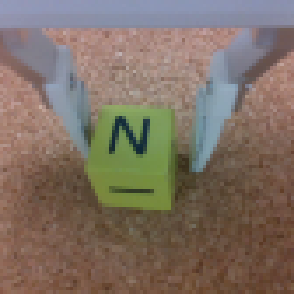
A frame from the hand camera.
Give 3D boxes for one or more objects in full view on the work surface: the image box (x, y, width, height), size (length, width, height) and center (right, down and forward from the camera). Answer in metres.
1. yellow-green cube: [88, 105, 87, 105]; [0.036, 0.035, 0.034]; [-0.004, 0.006, 0.169] m

